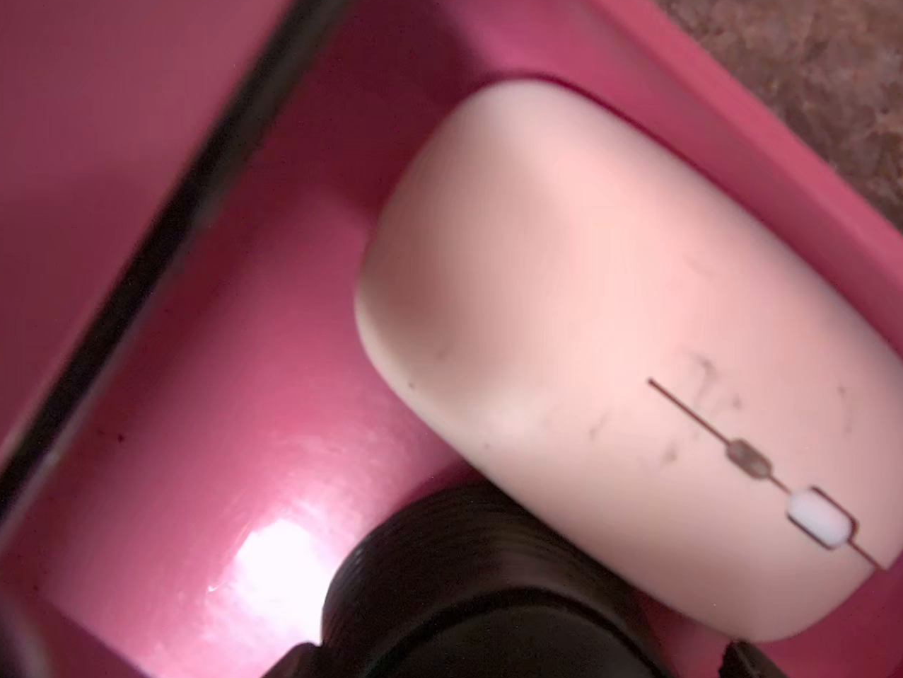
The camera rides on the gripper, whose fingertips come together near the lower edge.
**To center the pale mouse on the gripper's axis, what sideways and vertical motion is required? Report lengths in mm. Leave out the unit. Count right and up as positive.**
12, 63

**what's the forward distance to the pale mouse from the fingertips along the gripper's pointing direction
Report lengths in mm. Leave out the unit.**
10

